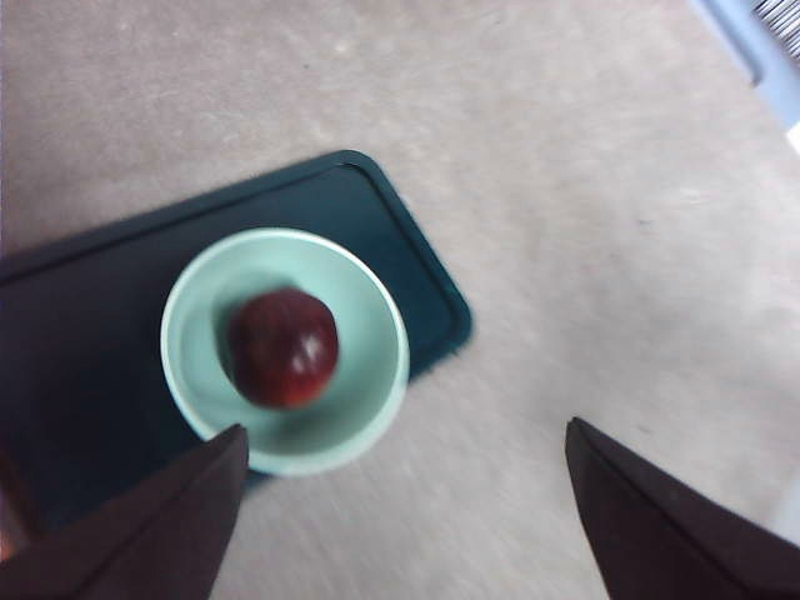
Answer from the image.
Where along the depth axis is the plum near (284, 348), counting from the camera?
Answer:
28.4 cm
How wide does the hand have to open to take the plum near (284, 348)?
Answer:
5.5 cm
